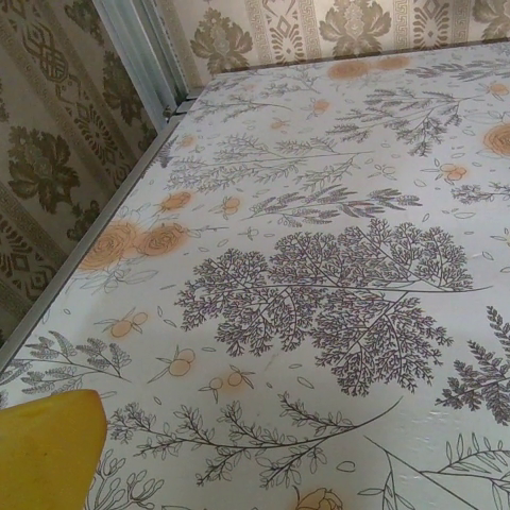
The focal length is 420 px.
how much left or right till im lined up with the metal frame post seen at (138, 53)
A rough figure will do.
17 centimeters left, approximately.
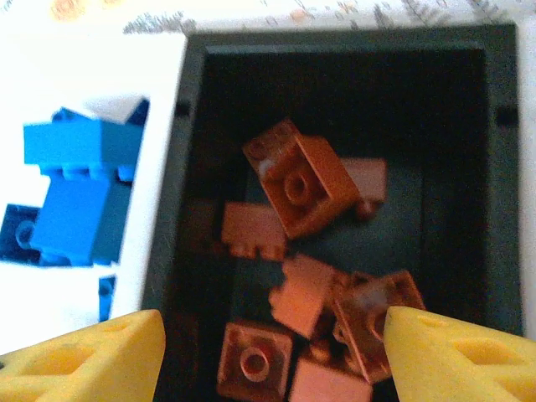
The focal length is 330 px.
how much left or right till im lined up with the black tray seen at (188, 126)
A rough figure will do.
3 centimeters left, approximately.
